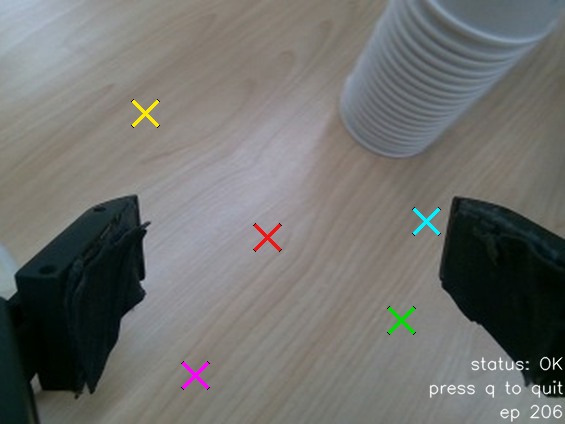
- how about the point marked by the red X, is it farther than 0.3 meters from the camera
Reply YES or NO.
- NO
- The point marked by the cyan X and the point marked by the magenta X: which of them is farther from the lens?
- the point marked by the cyan X
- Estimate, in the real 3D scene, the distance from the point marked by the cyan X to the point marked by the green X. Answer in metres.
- approx. 0.068 meters
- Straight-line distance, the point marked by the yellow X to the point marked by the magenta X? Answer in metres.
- approx. 0.162 meters
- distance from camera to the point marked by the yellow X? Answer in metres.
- approx. 0.243 meters
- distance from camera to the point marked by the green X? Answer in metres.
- approx. 0.227 meters
